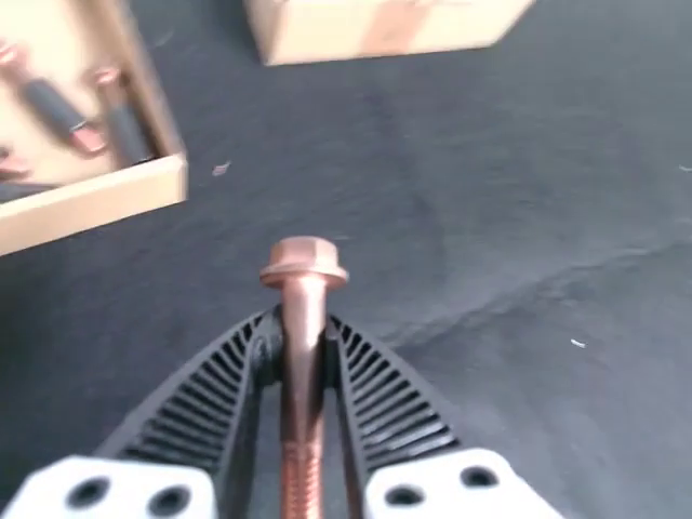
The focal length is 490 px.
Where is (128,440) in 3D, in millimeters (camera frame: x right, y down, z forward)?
(-38, 31, 85)

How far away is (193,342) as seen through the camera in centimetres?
24.4

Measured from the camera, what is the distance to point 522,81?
0.38 meters

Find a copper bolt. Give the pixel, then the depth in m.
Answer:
(304,263), 0.125 m

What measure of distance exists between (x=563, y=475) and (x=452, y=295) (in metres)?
0.11

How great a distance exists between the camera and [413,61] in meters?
0.36

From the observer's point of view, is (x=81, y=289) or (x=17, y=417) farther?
(x=81, y=289)

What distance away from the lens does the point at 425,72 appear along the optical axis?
1.163 ft

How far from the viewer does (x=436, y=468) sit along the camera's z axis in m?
0.08

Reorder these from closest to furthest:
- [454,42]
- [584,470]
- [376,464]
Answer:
[376,464] → [584,470] → [454,42]

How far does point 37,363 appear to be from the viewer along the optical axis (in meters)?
0.22

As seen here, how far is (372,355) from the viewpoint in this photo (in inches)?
4.32

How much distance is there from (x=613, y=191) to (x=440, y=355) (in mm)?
195

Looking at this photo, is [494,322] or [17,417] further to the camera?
[494,322]

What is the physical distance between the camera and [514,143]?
351 millimetres

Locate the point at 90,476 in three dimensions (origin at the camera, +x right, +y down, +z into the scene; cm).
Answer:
(-4.0, 3.3, 7.6)

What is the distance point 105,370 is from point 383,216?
0.563ft

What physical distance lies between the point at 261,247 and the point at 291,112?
9.6cm
